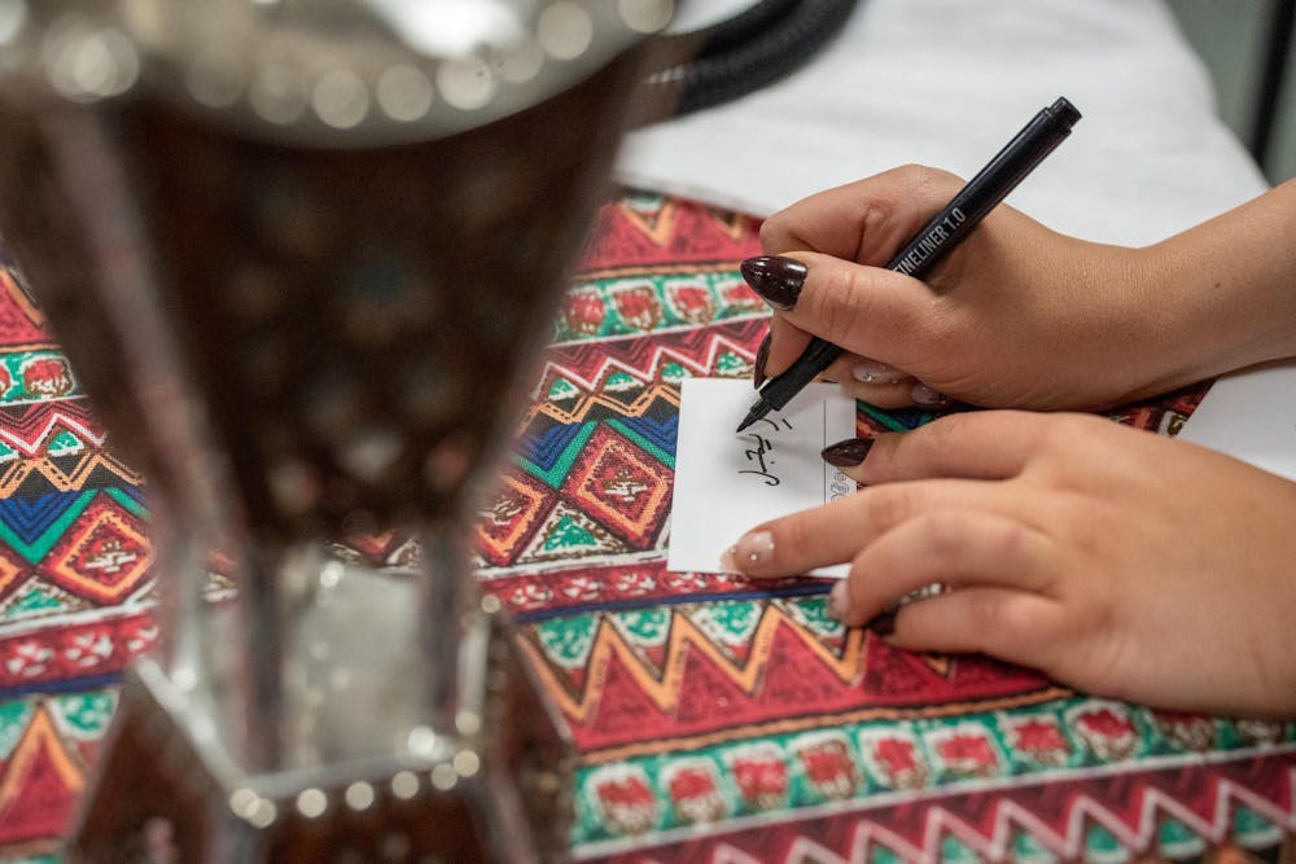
Operator: Q: distance between the white paper card at (x=749, y=466) and the black pen at (x=937, y=237)? Roughly is fine.
Robot: They're about 8 cm apart.
Operator: How far does the camera sit from the white paper card at (x=749, y=466)? Roughly is fine.
Robot: About 56 cm.
Operator: Work out how far the spot at pixel (x=68, y=134) is from the spot at pixel (x=1134, y=43). Roughly is fine.
Robot: Straight line: 47 cm.
Operator: What's the range from the camera to the black pen at (x=937, y=237)? Roughly is fine.
Robot: The black pen at (x=937, y=237) sits about 56 cm away.
